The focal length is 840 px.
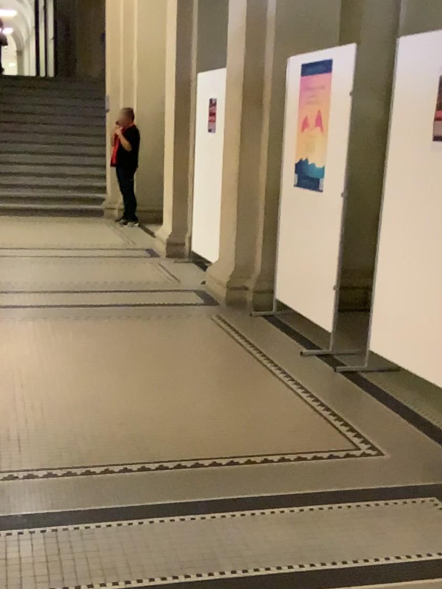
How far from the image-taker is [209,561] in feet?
9.27

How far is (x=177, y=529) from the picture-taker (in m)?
3.06

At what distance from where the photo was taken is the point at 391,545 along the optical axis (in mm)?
2983

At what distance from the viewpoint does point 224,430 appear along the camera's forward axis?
4.04m

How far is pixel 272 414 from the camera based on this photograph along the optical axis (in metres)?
4.28

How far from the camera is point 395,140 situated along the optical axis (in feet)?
16.1

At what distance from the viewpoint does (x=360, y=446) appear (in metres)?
3.87

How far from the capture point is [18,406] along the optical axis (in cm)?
425

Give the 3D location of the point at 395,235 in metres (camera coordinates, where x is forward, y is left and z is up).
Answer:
(4.93, -1.01, 0.34)

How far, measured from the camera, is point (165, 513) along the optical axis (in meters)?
3.18
